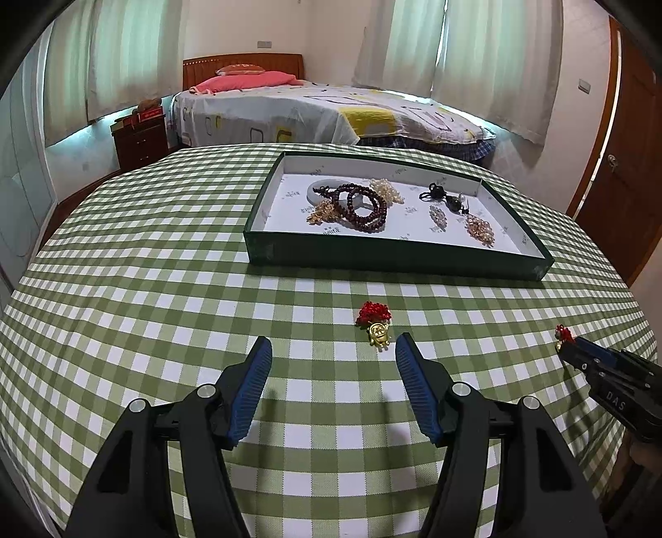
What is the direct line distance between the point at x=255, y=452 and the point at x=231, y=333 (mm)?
81 mm

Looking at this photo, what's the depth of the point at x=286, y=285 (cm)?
19.6 cm

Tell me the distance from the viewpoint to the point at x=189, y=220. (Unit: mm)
251 mm

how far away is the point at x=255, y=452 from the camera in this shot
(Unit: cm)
10.8 cm

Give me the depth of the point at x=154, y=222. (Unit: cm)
24.4 cm

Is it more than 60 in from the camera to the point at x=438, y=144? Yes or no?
No

